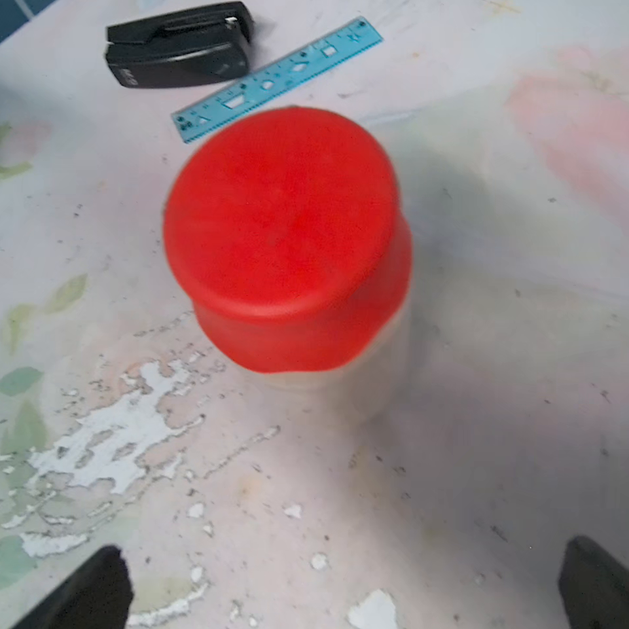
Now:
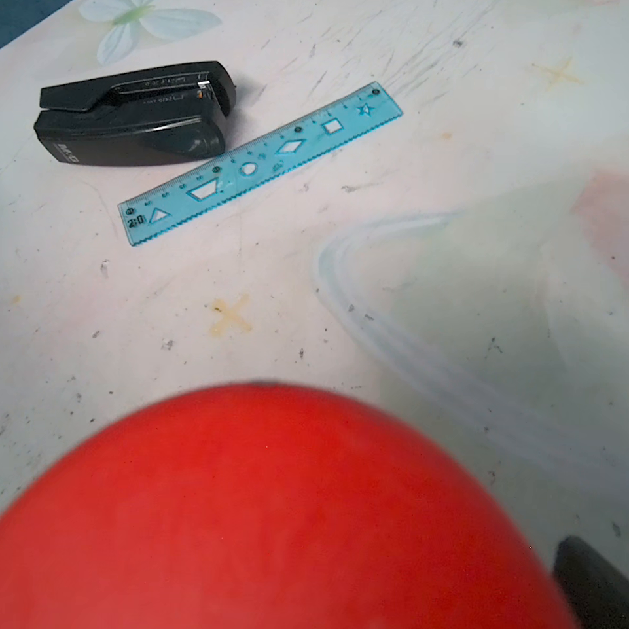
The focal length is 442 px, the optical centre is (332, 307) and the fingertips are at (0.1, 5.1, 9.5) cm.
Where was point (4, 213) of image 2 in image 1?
[82, 125]
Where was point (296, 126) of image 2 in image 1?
[302, 52]
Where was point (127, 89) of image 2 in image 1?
[172, 26]
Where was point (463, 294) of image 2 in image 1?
[425, 162]
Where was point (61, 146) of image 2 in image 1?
[125, 71]
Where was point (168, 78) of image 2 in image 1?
[203, 16]
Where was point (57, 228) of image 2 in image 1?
[125, 134]
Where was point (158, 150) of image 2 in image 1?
[197, 74]
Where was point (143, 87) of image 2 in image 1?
[185, 23]
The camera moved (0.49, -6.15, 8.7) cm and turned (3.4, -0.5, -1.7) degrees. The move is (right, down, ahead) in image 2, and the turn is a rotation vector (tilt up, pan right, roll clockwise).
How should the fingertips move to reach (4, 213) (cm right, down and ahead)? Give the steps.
Match in image 1: (82, 125)
Lens distortion: small
With the camera's turn undone = (82, 125) rotated by (-3.4, 0.5, 1.7) degrees = (98, 149)
Parallax in x = 98 - 4 = 94 px
Pixels from centre = 98 - 332 = -234 px
Depth = (focal length * move right - pixels from centre * move ahead) / parallax = (442 * 0.49 - (-234) * 8.7) / 94 = (216.58 - (-2035.8)) / 94 = 2252.38 / 94 = 24.0 cm
Right of the camera ~ -17.9 cm
Down from the camera ~ -4.8 cm
From the fingertips = (right, down, depth) - fingertips = (-17.9, -4.8, 24.0) - (0.1, 5.1, 9.5) = (-18.0, -9.9, 14.5) cm
Between the fingers? no
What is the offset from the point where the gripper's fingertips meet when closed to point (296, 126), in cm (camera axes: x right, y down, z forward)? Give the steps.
Match in image 1: (302, 52)
Lens distortion: small, but non-square pixels can throw off triangulation
Depth ~ 25.0 cm
Right of the camera ~ -2.0 cm
Down from the camera ~ -9.6 cm
From the fingertips = (right, down, depth) - fingertips = (-2.0, -9.6, 25.0) - (0.1, 5.1, 9.5) = (-2.1, -14.7, 15.5) cm
Between the fingers? no
